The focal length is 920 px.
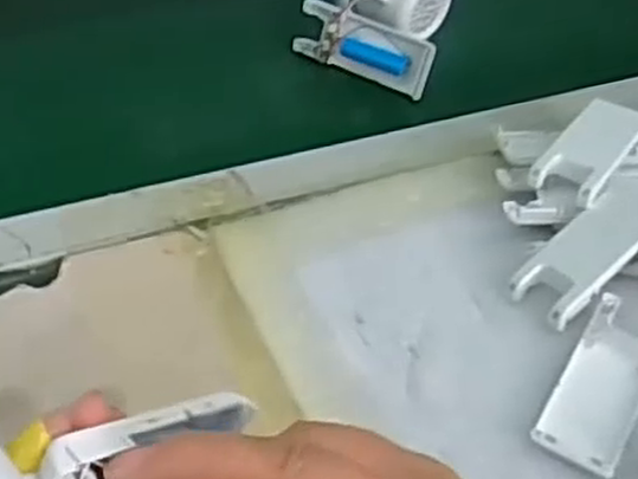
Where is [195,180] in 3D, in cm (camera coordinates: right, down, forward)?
(-7.8, -3.8, 57.9)

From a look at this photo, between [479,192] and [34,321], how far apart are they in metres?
0.27

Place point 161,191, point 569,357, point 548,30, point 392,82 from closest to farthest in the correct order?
point 569,357
point 161,191
point 392,82
point 548,30

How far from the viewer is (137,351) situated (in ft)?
1.61

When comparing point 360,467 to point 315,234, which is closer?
point 360,467

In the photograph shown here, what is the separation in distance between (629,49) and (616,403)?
52.8cm

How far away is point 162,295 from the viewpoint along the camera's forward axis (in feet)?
1.69

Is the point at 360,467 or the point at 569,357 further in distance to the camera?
the point at 569,357

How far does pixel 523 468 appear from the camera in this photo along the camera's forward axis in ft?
1.52

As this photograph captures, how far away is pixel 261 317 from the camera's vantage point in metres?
0.50

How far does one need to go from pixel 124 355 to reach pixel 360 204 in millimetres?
167

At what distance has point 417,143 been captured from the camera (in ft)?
1.94

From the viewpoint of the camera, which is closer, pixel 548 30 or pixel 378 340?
pixel 378 340

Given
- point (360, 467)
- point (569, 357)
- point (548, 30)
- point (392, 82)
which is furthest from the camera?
point (548, 30)

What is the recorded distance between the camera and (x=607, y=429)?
46.5 centimetres

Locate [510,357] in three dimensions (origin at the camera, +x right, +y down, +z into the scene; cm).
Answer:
(9.9, 6.1, 49.7)

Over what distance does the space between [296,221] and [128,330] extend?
4.62 inches

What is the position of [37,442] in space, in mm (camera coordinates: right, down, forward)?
(-76, 55, 245)

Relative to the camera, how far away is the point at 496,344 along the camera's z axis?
1.651 feet

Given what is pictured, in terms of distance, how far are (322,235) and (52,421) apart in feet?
0.97

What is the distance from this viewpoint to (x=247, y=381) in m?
0.48

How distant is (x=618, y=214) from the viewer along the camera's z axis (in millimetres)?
527
